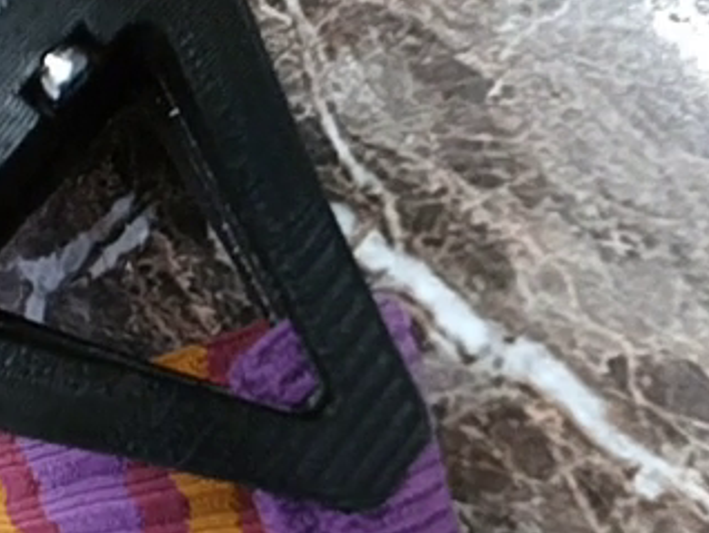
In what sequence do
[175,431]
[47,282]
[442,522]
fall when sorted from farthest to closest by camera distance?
[47,282] → [442,522] → [175,431]

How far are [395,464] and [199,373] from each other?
0.038 meters

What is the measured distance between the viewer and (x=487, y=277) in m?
0.109

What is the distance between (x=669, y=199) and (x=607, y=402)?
0.099 ft

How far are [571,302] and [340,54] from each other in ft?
0.170

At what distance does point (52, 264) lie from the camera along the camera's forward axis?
0.439 ft

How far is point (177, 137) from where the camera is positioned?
0.106 m

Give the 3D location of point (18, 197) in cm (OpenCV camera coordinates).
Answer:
(-4.1, -0.9, 8.7)

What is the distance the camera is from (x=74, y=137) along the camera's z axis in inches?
3.68

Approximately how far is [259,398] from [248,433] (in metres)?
0.011

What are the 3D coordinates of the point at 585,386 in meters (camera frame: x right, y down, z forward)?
(0.033, 0.017, 0.105)

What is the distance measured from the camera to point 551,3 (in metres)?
0.106

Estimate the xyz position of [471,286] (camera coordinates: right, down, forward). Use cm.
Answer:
(1.7, 0.3, 11.0)

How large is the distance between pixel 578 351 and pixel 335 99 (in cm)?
5.3

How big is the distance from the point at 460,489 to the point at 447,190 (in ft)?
0.146

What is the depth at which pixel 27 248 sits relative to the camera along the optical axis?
13.6 cm

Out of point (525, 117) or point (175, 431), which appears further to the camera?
point (525, 117)

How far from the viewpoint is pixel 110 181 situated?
130mm

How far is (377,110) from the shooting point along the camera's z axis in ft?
0.376

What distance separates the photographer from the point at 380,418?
0.094m

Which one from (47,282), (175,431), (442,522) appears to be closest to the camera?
(175,431)

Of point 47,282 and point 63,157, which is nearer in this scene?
point 63,157

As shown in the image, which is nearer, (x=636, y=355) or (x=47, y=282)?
(x=636, y=355)
